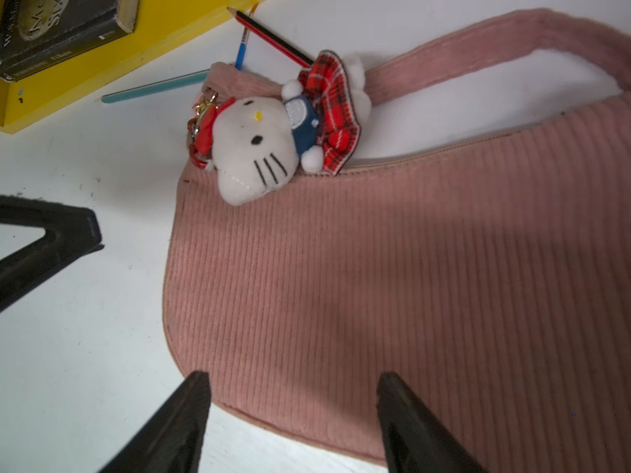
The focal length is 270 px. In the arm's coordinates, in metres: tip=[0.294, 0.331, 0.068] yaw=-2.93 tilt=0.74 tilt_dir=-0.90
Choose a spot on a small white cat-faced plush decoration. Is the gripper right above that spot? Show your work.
Small white cat-faced plush decoration: pixel (268, 135)
Going straight down, the gripper lands at: (320, 358)
Offset right in the picture ≈ -0.018 m
Offset up in the picture ≈ 0.102 m
Picture right, in the arm's axes = (cos(yaw), sin(yaw)) = (cos(-2.93), sin(-2.93)) = (-0.978, -0.210)
Picture up, in the arm's axes = (-sin(yaw), cos(yaw)) = (0.210, -0.978)
Move = offset right × picture right + offset up × picture up = -0.018 × (-0.978, -0.210) + 0.102 × (0.210, -0.978) = (0.039, -0.096) m
New position = tip + move = (0.294, 0.331) + (0.039, -0.096) = (0.333, 0.235) m
Distance to move = √(0.039² + (-0.096)²) = 0.104 m
Lined up (within 0.02 m)? 0.104 ≥ 0.02, so no
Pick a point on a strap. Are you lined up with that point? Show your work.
Strap: pixel (507, 36)
Going straight down, the gripper lands at: (320, 358)
Offset right in the picture ≈ 0.097 m
Offset up in the picture ≈ 0.150 m
Picture right, in the arm's axes = (cos(yaw), sin(yaw)) = (cos(-2.93), sin(-2.93)) = (-0.978, -0.210)
Picture up, in the arm's axes = (-sin(yaw), cos(yaw)) = (0.210, -0.978)
Move = offset right × picture right + offset up × picture up = 0.097 × (-0.978, -0.210) + 0.150 × (0.210, -0.978) = (-0.063, -0.167) m
New position = tip + move = (0.294, 0.331) + (-0.063, -0.167) = (0.231, 0.164) m
Distance to move = √((-0.063)² + (-0.167)²) = 0.178 m
Lined up (within 0.02 m)? 0.178 ≥ 0.02, so no
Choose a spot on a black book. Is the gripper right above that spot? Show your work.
Black book: pixel (47, 30)
Going straight down, the gripper lands at: (320, 358)
Offset right in the picture ≈ -0.294 m
Offset up in the picture ≈ 0.283 m
Picture right, in the arm's axes = (cos(yaw), sin(yaw)) = (cos(-2.93), sin(-2.93)) = (-0.978, -0.210)
Picture up, in the arm's axes = (-sin(yaw), cos(yaw)) = (0.210, -0.978)
Move = offset right × picture right + offset up × picture up = -0.294 × (-0.978, -0.210) + 0.283 × (0.210, -0.978) = (0.347, -0.215) m
New position = tip + move = (0.294, 0.331) + (0.347, -0.215) = (0.641, 0.116) m
Distance to move = √(0.347² + (-0.215)²) = 0.408 m
Lined up (within 0.02 m)? 0.408 ≥ 0.02, so no
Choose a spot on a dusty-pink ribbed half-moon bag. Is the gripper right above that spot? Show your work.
Dusty-pink ribbed half-moon bag: pixel (468, 267)
Going straight down, the gripper lands at: (320, 358)
Offset right in the picture ≈ 0.067 m
Offset up in the picture ≈ 0.042 m
Picture right, in the arm's axes = (cos(yaw), sin(yaw)) = (cos(-2.93), sin(-2.93)) = (-0.978, -0.210)
Picture up, in the arm's axes = (-sin(yaw), cos(yaw)) = (0.210, -0.978)
Move = offset right × picture right + offset up × picture up = 0.067 × (-0.978, -0.210) + 0.042 × (0.210, -0.978) = (-0.057, -0.055) m
New position = tip + move = (0.294, 0.331) + (-0.057, -0.055) = (0.237, 0.276) m
Distance to move = √((-0.057)² + (-0.055)²) = 0.079 m
Lined up (within 0.02 m)? 0.079 ≥ 0.02, so no
